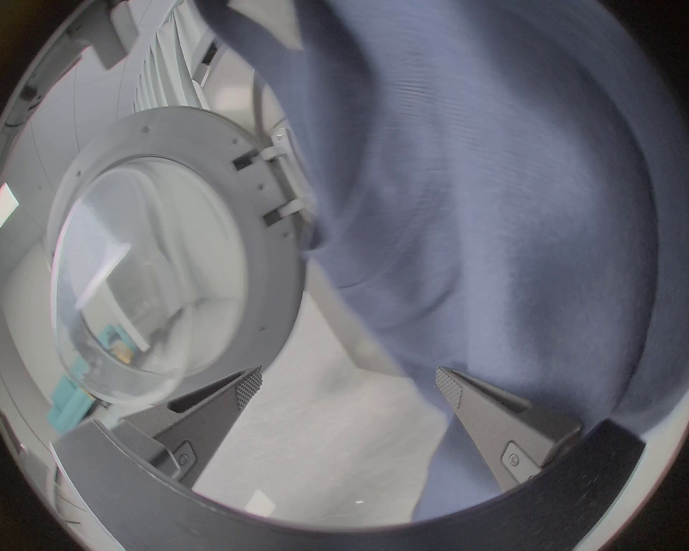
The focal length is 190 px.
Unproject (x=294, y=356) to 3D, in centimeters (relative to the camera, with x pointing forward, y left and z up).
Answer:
(62.7, 18.5, -29.5)

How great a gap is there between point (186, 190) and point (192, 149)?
0.164ft

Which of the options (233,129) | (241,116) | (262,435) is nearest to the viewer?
(233,129)

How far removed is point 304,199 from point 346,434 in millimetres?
459

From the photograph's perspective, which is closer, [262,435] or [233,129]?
[233,129]

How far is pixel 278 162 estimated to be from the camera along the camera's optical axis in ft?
0.71

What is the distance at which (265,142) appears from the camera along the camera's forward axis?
8.48 inches

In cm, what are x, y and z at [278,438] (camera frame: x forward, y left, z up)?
(35.7, 16.8, -41.2)

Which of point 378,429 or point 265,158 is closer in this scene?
point 265,158

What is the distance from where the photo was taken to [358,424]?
337 millimetres

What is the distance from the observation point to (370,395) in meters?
0.39

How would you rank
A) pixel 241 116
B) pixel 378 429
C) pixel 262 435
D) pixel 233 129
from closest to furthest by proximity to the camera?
1. pixel 233 129
2. pixel 241 116
3. pixel 378 429
4. pixel 262 435

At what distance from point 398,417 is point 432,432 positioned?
0.08m

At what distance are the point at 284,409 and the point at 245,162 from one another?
1.877 feet

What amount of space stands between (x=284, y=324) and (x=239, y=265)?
99 millimetres

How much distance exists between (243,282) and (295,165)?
0.535ft

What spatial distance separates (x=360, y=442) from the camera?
0.30 metres

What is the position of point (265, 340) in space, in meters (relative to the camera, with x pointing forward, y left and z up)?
(0.238, 0.111, -0.091)

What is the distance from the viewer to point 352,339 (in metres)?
0.38

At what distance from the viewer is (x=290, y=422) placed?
39.4cm

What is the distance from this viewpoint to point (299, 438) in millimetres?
346

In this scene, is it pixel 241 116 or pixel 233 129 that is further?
pixel 241 116

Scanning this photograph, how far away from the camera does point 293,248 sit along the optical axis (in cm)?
22.8
